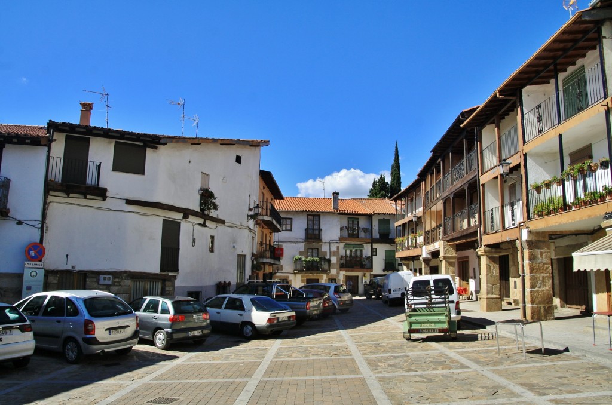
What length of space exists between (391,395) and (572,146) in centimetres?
1190

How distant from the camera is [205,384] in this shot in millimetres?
8602

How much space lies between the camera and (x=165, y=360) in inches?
447

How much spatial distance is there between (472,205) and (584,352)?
13.3 metres

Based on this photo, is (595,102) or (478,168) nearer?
(595,102)

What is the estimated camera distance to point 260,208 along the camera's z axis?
29.0 meters

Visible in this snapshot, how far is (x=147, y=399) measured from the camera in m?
7.61

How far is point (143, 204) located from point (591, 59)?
16281 mm

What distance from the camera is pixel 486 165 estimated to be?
2072cm

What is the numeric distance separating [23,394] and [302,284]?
3842 centimetres

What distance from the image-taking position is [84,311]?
1076 centimetres

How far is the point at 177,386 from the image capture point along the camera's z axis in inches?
336

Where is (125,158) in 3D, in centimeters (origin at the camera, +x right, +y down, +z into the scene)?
(-716, -175, 1805)

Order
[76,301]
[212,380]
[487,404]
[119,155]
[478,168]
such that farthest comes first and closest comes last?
1. [478,168]
2. [119,155]
3. [76,301]
4. [212,380]
5. [487,404]

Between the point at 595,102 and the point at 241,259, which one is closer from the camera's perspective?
the point at 595,102

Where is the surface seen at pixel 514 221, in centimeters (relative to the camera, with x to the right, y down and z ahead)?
(823, 74, 1789)

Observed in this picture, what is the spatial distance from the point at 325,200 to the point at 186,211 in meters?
31.8

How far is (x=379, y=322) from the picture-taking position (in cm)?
1900

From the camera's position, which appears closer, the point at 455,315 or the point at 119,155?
the point at 455,315

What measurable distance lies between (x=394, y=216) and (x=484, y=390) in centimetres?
4116

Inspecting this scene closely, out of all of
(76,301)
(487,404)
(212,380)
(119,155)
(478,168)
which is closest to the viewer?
(487,404)

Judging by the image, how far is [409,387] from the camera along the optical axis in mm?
8039

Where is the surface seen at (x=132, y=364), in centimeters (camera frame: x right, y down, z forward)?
(-411, 384, 1080)
